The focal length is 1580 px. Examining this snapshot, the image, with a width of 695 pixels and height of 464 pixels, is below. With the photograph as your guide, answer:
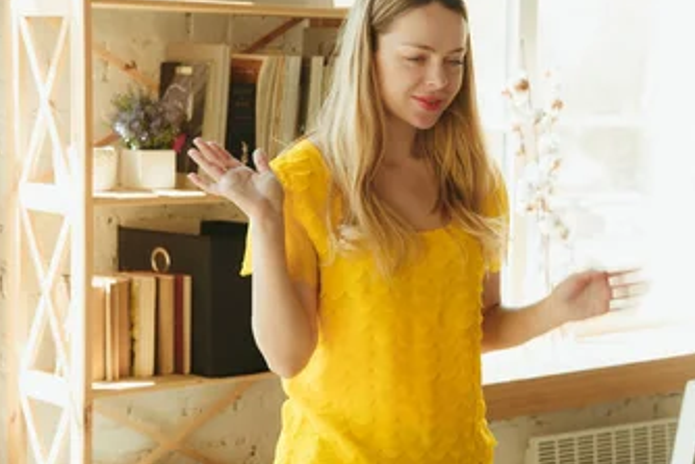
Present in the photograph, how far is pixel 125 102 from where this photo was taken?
3.32 m

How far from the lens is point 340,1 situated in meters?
4.04

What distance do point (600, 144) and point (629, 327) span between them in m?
0.57

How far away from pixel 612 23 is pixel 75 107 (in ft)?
6.84

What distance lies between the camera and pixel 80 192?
10.1ft

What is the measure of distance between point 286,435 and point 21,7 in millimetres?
1225

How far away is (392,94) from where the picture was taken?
2370mm

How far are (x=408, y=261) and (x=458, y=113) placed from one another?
0.28 metres

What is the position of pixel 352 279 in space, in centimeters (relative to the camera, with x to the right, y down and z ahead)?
(1, 7, 232)

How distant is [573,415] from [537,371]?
0.25 m

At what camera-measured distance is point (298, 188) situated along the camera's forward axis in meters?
2.33

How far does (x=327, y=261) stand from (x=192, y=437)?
1.40 m

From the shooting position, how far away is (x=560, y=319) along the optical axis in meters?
2.44

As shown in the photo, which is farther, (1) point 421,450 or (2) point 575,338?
(2) point 575,338

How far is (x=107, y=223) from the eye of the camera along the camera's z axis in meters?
3.50

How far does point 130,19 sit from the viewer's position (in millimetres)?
3464

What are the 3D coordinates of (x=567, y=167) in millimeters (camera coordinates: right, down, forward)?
(635, -187, 4572)

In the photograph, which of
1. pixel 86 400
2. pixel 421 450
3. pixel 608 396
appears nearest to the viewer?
pixel 421 450

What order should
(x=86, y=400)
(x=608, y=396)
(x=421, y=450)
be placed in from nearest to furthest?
(x=421, y=450)
(x=86, y=400)
(x=608, y=396)

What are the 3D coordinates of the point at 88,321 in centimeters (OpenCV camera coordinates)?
(-51, 18, 312)

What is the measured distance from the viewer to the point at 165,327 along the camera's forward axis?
335 centimetres

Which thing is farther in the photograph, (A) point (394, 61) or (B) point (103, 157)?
(B) point (103, 157)

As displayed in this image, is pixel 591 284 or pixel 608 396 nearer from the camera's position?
pixel 591 284
